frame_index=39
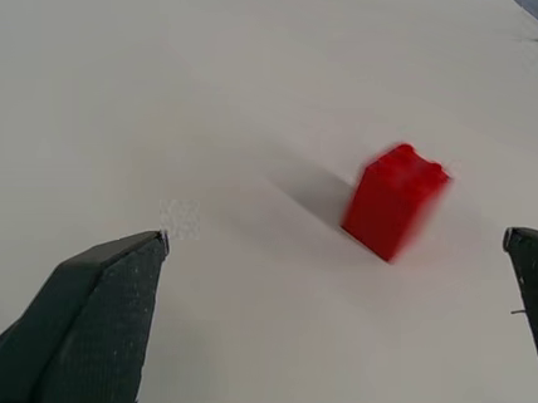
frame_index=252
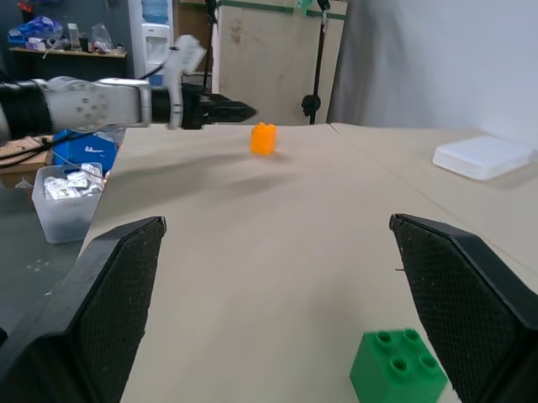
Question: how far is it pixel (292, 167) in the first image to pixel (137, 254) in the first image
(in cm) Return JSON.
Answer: {"result_cm": 17.5}

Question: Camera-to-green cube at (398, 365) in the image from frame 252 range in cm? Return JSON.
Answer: {"result_cm": 16.5}

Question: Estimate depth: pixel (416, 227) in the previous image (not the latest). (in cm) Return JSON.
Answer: {"result_cm": 21.2}

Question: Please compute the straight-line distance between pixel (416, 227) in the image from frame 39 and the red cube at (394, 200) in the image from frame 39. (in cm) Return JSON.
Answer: {"result_cm": 2.2}

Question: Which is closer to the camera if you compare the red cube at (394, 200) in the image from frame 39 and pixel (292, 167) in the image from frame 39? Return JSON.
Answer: {"result": "red cube at (394, 200) in the image from frame 39"}

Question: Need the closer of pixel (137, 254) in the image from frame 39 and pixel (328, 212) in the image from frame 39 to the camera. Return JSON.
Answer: {"result": "pixel (137, 254) in the image from frame 39"}

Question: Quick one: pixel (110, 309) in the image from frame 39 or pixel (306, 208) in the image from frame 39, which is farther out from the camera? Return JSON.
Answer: {"result": "pixel (306, 208) in the image from frame 39"}

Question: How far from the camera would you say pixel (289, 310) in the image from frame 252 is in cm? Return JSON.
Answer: {"result_cm": 23.8}

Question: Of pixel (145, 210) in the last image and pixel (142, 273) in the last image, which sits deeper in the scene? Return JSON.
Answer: {"result": "pixel (145, 210) in the last image"}

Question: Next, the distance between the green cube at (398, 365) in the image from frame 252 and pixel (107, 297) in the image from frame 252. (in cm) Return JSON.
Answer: {"result_cm": 15.4}

